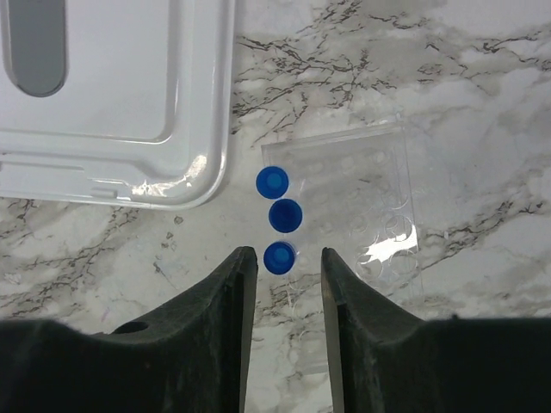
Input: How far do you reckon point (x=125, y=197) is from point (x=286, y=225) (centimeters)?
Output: Approximately 12.5 cm
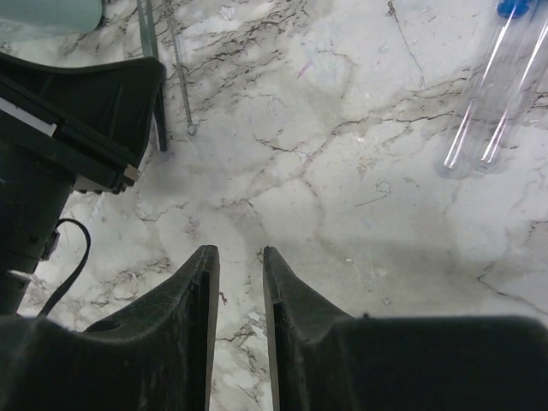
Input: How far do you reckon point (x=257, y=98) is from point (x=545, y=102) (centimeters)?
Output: Approximately 13.8 cm
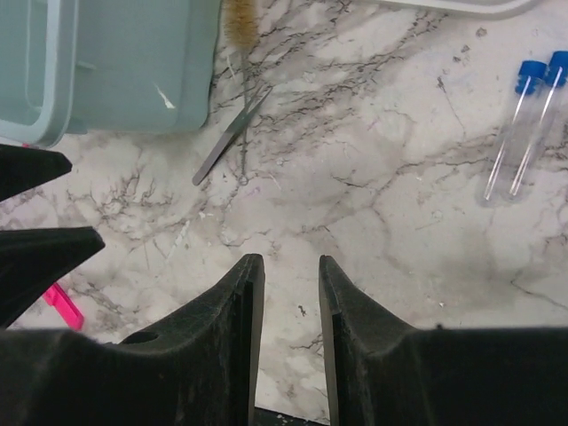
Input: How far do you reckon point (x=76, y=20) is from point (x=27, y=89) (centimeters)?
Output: Approximately 28.8 cm
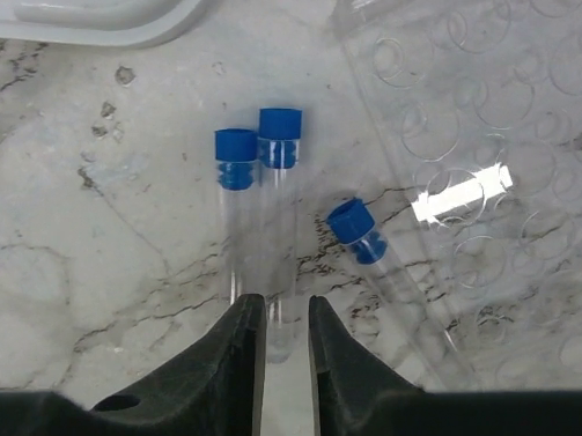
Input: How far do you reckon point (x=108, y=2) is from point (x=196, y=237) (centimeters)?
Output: Approximately 7.2 cm
